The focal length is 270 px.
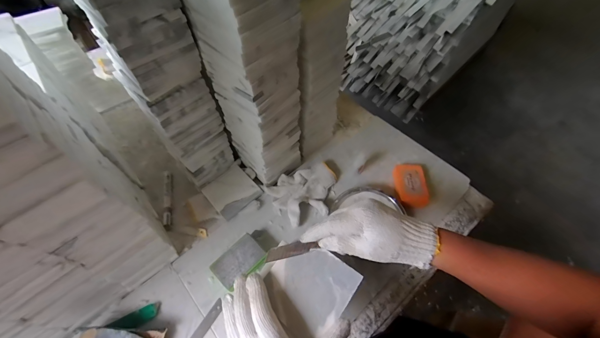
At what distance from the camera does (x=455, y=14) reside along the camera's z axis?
140.0 cm

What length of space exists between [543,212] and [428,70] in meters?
1.076

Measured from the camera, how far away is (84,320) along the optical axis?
48.1cm

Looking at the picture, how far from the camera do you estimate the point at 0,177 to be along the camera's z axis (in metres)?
0.261

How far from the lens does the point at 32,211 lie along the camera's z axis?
304 mm

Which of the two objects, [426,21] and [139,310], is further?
[426,21]

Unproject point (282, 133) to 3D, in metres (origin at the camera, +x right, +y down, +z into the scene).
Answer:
(-0.033, -0.067, 0.506)

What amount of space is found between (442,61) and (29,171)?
5.917 ft

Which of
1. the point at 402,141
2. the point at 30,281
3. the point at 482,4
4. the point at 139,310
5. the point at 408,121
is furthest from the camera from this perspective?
the point at 408,121

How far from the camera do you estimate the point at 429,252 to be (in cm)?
30.7

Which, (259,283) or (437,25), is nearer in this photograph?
(259,283)

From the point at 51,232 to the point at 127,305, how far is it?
233 millimetres

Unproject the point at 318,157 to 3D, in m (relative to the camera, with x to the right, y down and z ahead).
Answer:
(0.045, -0.030, 0.667)

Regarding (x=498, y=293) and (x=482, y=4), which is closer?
(x=498, y=293)

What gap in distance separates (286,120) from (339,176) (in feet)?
0.729

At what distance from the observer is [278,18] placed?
1.081 ft

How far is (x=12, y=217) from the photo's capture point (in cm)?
29.3

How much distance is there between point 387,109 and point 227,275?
1674mm

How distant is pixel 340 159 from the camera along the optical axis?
2.194 feet

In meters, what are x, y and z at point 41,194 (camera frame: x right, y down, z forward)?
(-0.288, 0.028, 0.299)

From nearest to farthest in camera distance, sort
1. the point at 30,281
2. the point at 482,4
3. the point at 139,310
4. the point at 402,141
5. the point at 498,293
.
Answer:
the point at 498,293, the point at 30,281, the point at 139,310, the point at 402,141, the point at 482,4

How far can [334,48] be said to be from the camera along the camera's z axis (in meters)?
0.484

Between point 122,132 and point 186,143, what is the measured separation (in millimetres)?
378
